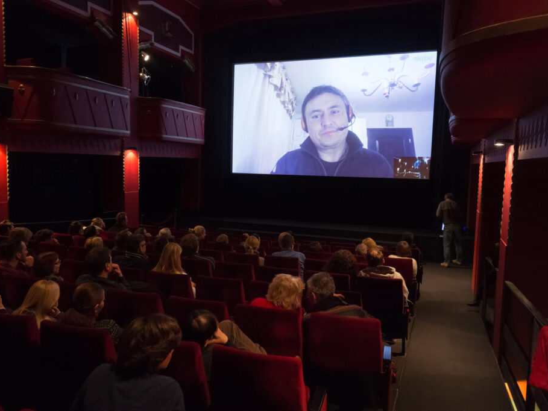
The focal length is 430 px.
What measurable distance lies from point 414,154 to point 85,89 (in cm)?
787

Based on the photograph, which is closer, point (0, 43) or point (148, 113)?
point (0, 43)

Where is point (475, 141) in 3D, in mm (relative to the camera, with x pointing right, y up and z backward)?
(3831, 1224, -8381)

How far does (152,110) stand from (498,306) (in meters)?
9.07

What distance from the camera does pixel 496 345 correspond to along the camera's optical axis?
4628 millimetres

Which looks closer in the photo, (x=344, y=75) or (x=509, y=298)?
(x=509, y=298)

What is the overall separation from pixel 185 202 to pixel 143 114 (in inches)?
144

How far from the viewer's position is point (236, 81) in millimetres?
13199

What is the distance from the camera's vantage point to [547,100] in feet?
10.8

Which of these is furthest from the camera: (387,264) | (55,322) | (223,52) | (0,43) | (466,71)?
(223,52)

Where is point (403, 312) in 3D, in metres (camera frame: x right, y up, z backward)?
(1.30, -1.08, -4.41)

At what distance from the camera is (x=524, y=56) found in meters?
2.25

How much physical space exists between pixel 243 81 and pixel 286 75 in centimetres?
145

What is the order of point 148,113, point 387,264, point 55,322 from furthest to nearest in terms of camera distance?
point 148,113 → point 387,264 → point 55,322

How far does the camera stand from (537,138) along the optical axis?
359 centimetres

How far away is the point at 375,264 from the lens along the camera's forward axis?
4.71 m

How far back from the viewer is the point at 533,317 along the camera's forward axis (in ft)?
9.65

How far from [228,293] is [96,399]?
2.25m

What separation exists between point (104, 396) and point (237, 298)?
2.23 m

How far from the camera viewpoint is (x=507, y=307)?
14.0 feet

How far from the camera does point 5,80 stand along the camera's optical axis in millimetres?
7752

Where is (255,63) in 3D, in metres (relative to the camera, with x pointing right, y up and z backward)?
(-0.54, 4.20, -12.83)

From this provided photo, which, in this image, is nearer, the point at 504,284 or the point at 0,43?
the point at 504,284
